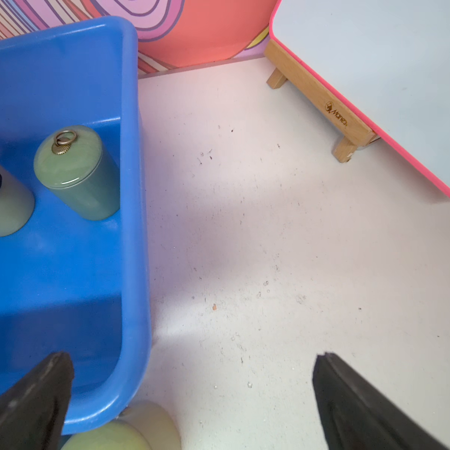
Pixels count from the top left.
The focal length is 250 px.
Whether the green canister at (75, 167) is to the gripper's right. No.
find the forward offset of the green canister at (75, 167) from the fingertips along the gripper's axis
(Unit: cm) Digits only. 20.7
